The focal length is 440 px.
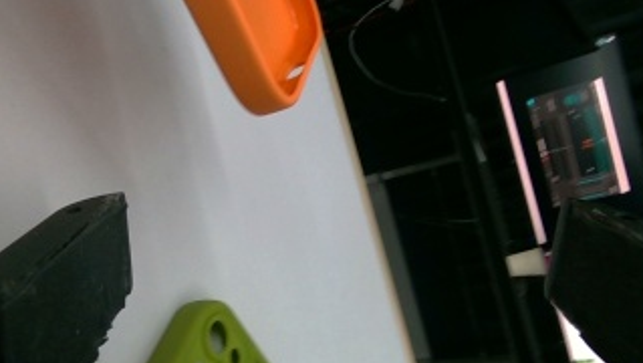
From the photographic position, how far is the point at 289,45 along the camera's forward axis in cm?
15.8

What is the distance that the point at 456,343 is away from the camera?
172.1 centimetres

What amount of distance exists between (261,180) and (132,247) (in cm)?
11.8

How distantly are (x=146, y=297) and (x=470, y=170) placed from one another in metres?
1.025

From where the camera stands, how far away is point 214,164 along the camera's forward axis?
0.231 metres

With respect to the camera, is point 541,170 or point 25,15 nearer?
point 25,15

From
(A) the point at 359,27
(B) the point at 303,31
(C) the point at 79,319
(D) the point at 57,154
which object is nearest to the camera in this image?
(C) the point at 79,319

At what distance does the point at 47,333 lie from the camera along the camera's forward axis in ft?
0.192

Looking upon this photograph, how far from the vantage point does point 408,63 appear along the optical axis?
1446 mm

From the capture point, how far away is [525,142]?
124.0cm

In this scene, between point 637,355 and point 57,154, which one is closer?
point 637,355

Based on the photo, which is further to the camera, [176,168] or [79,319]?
[176,168]

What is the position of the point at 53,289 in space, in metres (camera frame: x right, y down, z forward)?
(-0.038, 0.015, 0.059)

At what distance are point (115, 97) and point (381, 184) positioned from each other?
4.961 feet

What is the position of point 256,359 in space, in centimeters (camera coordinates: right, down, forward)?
(-3.0, 8.1, 19.9)

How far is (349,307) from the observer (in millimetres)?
362

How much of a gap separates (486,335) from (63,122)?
5.860 ft

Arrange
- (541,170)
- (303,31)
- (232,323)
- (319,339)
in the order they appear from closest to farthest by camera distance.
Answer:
(303,31) < (232,323) < (319,339) < (541,170)

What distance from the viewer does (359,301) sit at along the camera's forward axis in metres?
0.389

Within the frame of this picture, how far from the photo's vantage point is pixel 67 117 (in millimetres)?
151

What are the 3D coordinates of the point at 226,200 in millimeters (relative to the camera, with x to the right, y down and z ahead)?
(-51, 10, 233)

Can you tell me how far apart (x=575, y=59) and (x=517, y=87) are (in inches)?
5.83

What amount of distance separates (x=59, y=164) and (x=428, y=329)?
69.62 inches
